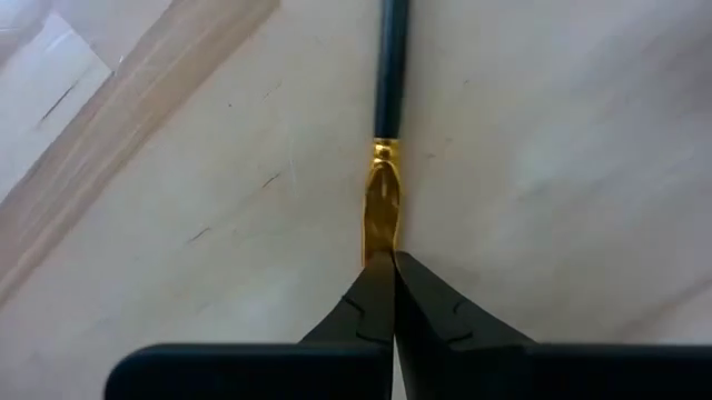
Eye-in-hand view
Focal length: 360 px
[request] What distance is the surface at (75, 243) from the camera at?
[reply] ~12.4 centimeters
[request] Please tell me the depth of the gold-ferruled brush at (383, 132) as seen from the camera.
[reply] ~10.1 centimeters
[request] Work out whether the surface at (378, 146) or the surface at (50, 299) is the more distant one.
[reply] The surface at (50, 299)
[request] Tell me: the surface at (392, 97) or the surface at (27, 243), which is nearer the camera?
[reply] The surface at (392, 97)
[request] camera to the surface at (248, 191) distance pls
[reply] ~11.2 centimeters
